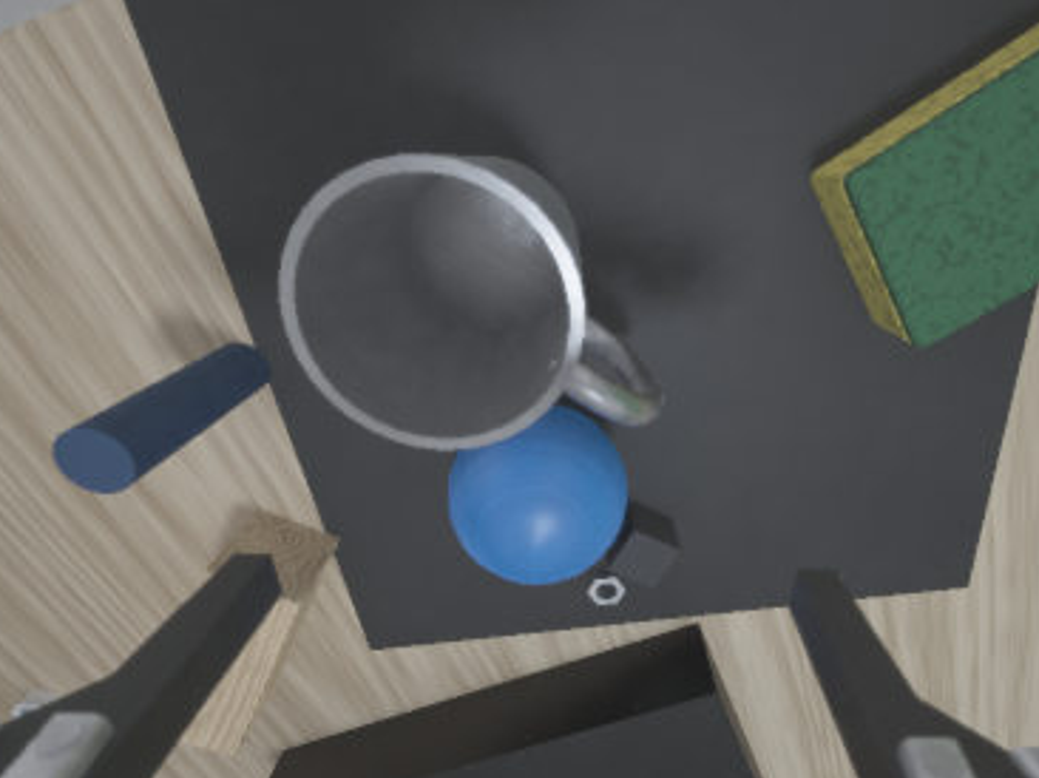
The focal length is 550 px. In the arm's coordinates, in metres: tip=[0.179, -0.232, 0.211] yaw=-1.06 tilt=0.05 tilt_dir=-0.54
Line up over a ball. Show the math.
Ball: pixel (540, 498)
Where the gripper would land: (555, 350)
Gap right in the picture ~ -0.004 m
Gap up in the picture ~ -0.029 m
Picture right, in the arm's axes = (cos(yaw), sin(yaw)) = (cos(-1.06), sin(-1.06)) = (0.489, -0.872)
Picture up, in the arm's axes = (-sin(yaw), cos(yaw)) = (0.872, 0.489)
Move = gap right * picture right + gap up * picture up = -0.004 * (0.489, -0.872) + (-0.029) * (0.872, 0.489) = (-0.027, -0.011) m
Goal = tip + move = (0.179, -0.232) + (-0.027, -0.011) = (0.152, -0.243) m
Length of the move = sqrt((-0.027)**2 + (-0.011)**2) = 0.029 m
Lined up already (within 0.02 m)? 0.029 >= 0.02, so no
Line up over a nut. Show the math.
Nut: pixel (606, 592)
Where the gripper would land: (555, 350)
Gap right in the picture ~ 0.024 m
Gap up in the picture ~ -0.125 m
Picture right, in the arm's axes = (cos(yaw), sin(yaw)) = (cos(-1.06), sin(-1.06)) = (0.489, -0.872)
Picture up, in the arm's axes = (-sin(yaw), cos(yaw)) = (0.872, 0.489)
Move = gap right * picture right + gap up * picture up = 0.024 * (0.489, -0.872) + (-0.125) * (0.872, 0.489) = (-0.097, -0.082) m
Goal = tip + move = (0.179, -0.232) + (-0.097, -0.082) = (0.082, -0.314) m
Length of the move = sqrt((-0.097)**2 + (-0.082)**2) = 0.127 m
Lined up already (within 0.02 m)? 0.127 >= 0.02, so no
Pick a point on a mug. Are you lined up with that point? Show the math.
Mug: pixel (449, 302)
Where the gripper would land: (555, 350)
Gap right in the picture ~ -0.040 m
Gap up in the picture ~ 0.020 m
Picture right, in the arm's axes = (cos(yaw), sin(yaw)) = (cos(-1.06), sin(-1.06)) = (0.489, -0.872)
Picture up, in the arm's axes = (-sin(yaw), cos(yaw)) = (0.872, 0.489)
Move = gap right * picture right + gap up * picture up = -0.040 * (0.489, -0.872) + 0.020 * (0.872, 0.489) = (-0.002, 0.045) m
Goal = tip + move = (0.179, -0.232) + (-0.002, 0.045) = (0.177, -0.187) m
Length of the move = sqrt((-0.002)**2 + 0.045**2) = 0.045 m
Lined up (within 0.02 m)? 0.045 >= 0.02, so no
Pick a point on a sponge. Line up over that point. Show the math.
Sponge: pixel (1034, 154)
Where the gripper would land: (555, 350)
Gap right in the picture ~ 0.148 m
Gap up in the picture ~ 0.076 m
Picture right, in the arm's axes = (cos(yaw), sin(yaw)) = (cos(-1.06), sin(-1.06)) = (0.489, -0.872)
Picture up, in the arm's axes = (-sin(yaw), cos(yaw)) = (0.872, 0.489)
Move = gap right * picture right + gap up * picture up = 0.148 * (0.489, -0.872) + 0.076 * (0.872, 0.489) = (0.139, -0.092) m
Goal = tip + move = (0.179, -0.232) + (0.139, -0.092) = (0.318, -0.324) m
Length of the move = sqrt(0.139**2 + (-0.092)**2) = 0.167 m
Lined up already (within 0.02 m)? 0.167 >= 0.02, so no
